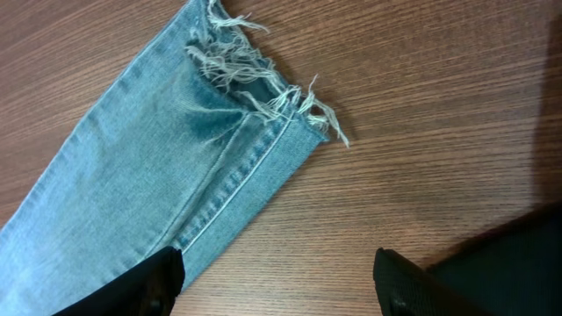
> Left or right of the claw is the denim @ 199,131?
left
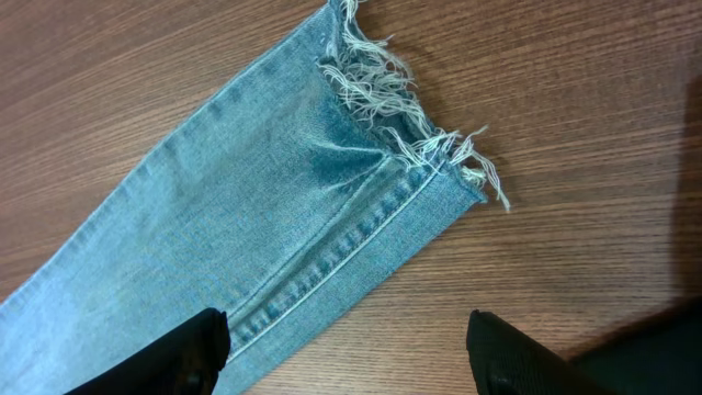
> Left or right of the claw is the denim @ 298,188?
left
